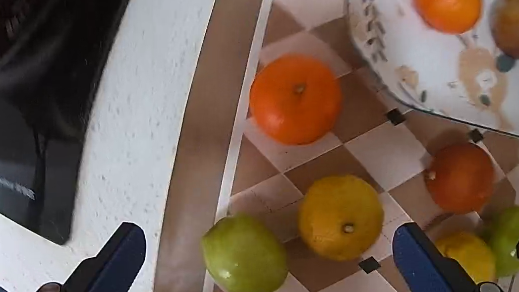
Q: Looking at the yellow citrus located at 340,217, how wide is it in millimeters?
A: It's about 56 mm across.
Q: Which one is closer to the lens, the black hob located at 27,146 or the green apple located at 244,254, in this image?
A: the green apple
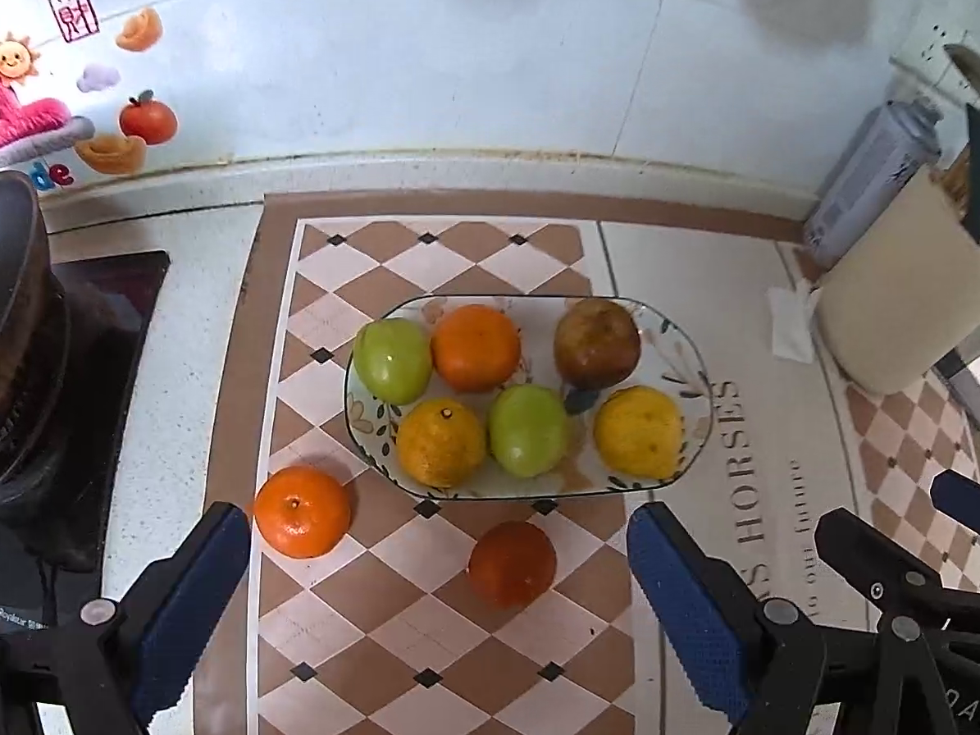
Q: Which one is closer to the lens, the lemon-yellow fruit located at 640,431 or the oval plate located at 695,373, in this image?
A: the lemon-yellow fruit
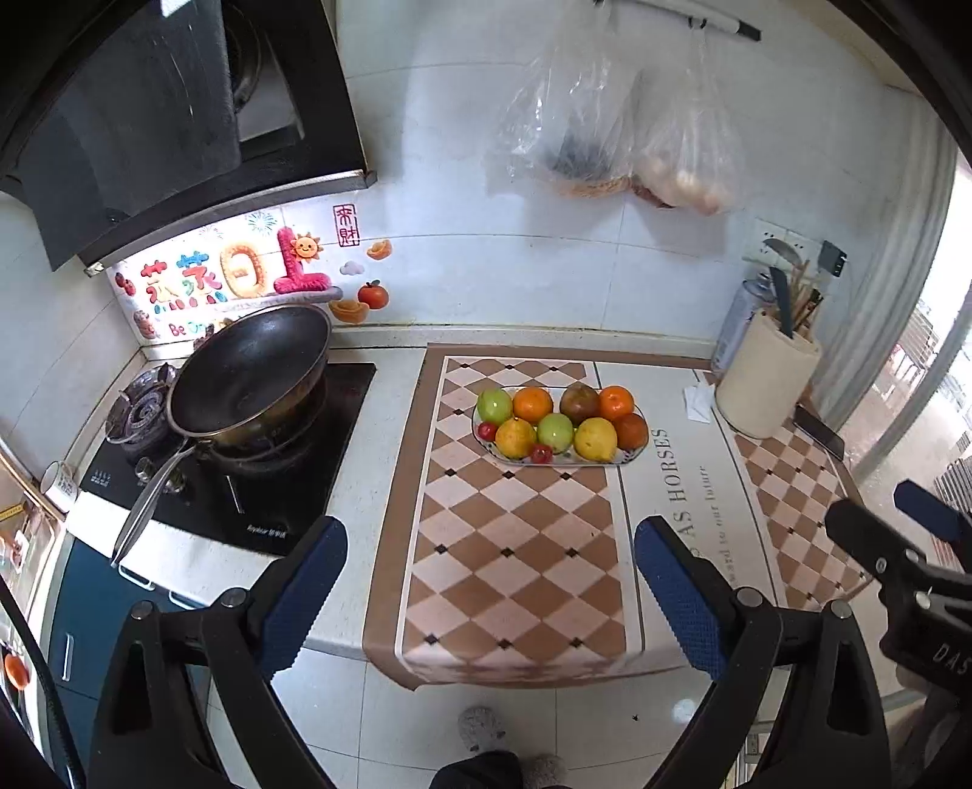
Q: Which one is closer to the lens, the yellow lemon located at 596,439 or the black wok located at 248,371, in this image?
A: the yellow lemon
